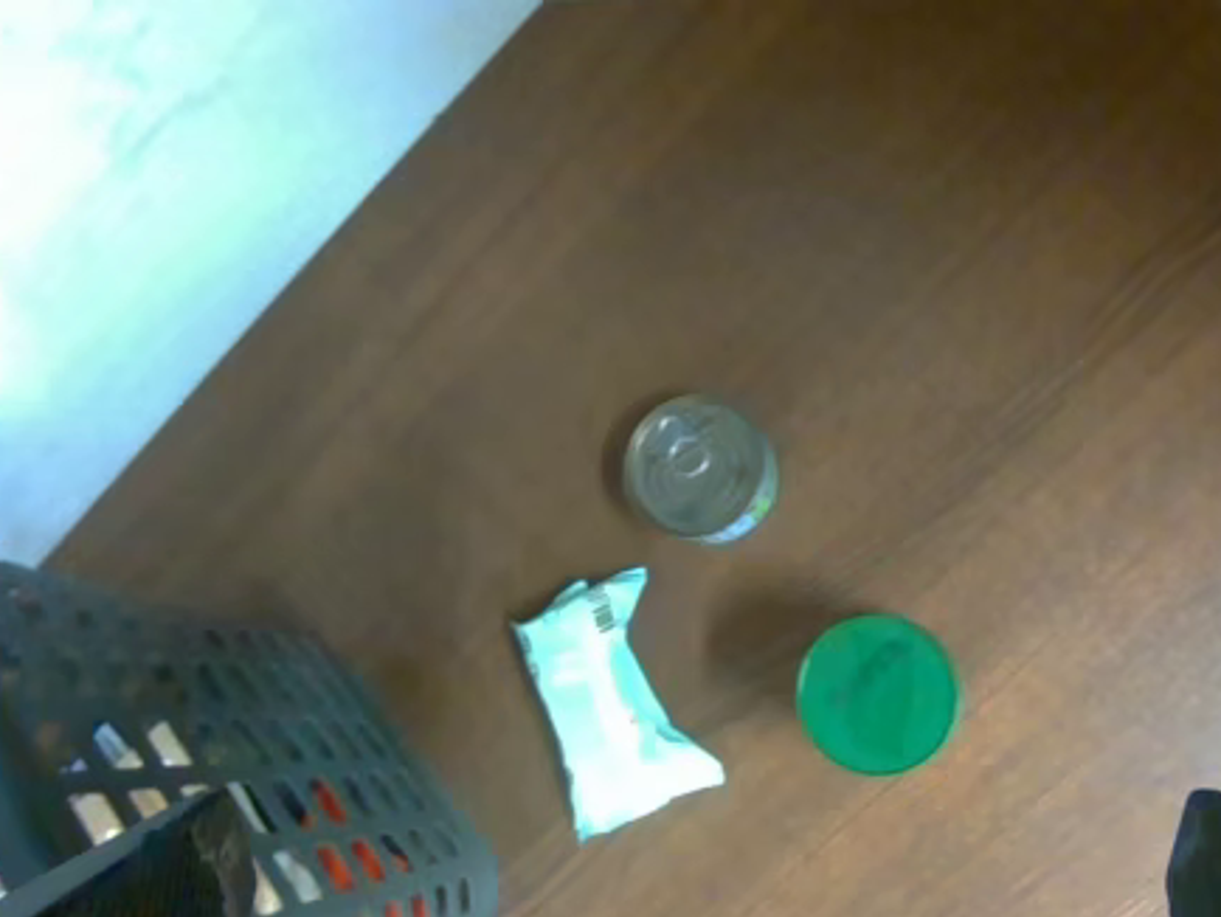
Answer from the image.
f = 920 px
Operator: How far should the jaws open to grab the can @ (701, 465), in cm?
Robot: My estimate is 8.1 cm.
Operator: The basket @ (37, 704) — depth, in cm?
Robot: Roughly 30.3 cm from the viewpoint.
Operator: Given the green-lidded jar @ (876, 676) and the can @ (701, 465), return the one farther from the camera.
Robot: The can is the more distant one.
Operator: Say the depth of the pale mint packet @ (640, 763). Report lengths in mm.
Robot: Around 453 mm.
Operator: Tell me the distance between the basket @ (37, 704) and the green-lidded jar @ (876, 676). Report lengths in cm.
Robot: Roughly 30.2 cm in a straight line.
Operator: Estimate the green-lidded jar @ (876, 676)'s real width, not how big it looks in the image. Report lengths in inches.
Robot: 2.6 in
